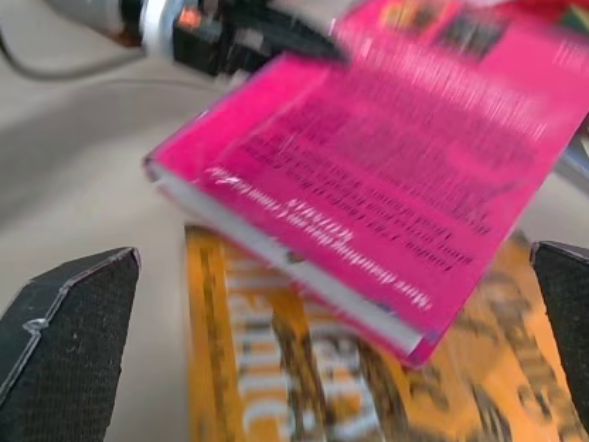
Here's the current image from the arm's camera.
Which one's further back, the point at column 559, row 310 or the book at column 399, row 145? book at column 399, row 145
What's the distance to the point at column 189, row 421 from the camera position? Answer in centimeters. 27.3
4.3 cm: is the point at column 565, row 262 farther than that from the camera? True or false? True.
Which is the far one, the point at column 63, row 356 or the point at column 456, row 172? point at column 456, row 172
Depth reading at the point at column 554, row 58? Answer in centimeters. 32.6
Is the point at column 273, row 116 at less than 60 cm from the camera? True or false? True.
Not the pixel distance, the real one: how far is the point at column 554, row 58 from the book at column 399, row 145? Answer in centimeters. 12.0
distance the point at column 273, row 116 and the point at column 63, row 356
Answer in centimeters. 23.5
